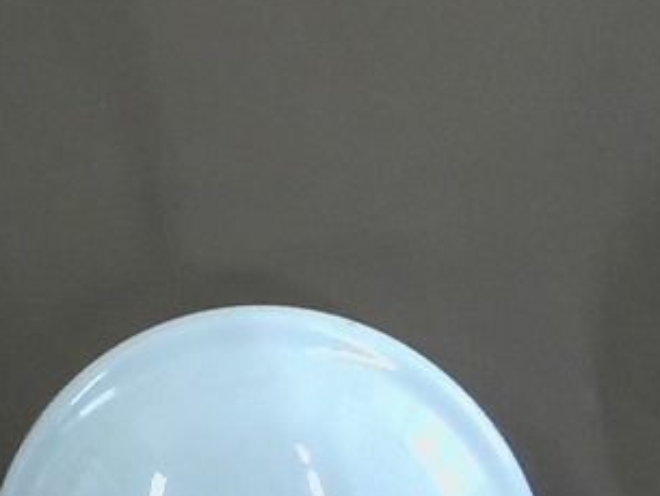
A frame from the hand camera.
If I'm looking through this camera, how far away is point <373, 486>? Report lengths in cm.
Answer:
It's about 20.1 centimetres away.
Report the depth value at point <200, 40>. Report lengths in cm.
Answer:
The depth is 21.0 centimetres.
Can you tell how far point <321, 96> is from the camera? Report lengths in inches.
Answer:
Maybe 8.3 inches.
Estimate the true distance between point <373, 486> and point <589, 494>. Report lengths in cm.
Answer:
It's about 4.6 centimetres.
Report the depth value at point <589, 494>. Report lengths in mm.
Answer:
I'd estimate 215 millimetres.
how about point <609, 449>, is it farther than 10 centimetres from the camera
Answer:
yes
